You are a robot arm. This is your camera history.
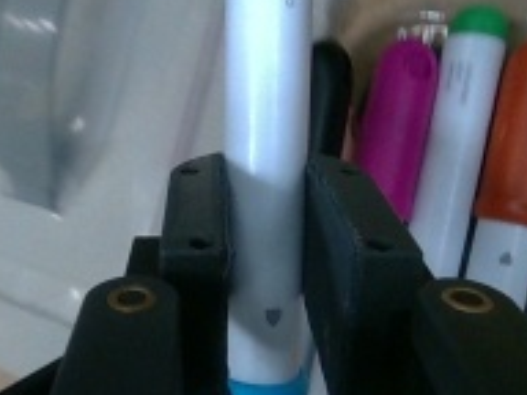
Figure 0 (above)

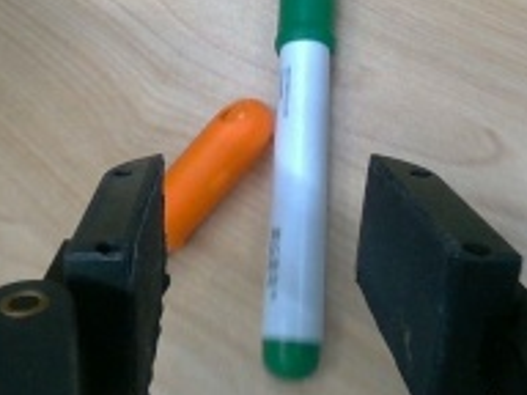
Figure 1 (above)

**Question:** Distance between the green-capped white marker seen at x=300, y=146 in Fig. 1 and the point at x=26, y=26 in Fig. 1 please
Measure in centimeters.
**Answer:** The point at x=26, y=26 in Fig. 1 lies at a distance from the green-capped white marker seen at x=300, y=146 in Fig. 1 of about 11.0 cm.

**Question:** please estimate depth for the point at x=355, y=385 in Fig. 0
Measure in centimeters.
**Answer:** The distance between the lens and the point at x=355, y=385 in Fig. 0 is 8.1 cm.

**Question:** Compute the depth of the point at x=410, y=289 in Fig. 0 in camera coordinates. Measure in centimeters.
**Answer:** The depth at the point at x=410, y=289 in Fig. 0 is 7.8 cm.

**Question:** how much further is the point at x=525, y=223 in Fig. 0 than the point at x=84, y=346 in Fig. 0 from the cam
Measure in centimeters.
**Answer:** The point at x=525, y=223 in Fig. 0 is farther from the camera than the point at x=84, y=346 in Fig. 0 by 8.6 cm.

